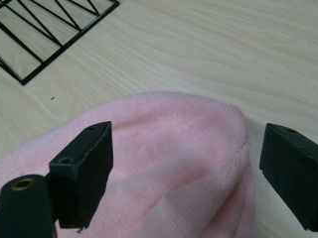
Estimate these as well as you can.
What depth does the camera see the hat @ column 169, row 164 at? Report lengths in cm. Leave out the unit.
14.4
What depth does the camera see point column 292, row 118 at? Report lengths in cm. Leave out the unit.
16.7
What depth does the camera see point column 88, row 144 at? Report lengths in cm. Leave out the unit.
7.8
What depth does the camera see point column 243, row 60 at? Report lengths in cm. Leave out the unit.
20.3
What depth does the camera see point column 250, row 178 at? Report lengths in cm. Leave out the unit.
14.0
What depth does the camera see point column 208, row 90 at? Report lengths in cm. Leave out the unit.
19.6
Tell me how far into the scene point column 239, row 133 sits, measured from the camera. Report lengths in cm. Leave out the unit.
13.9
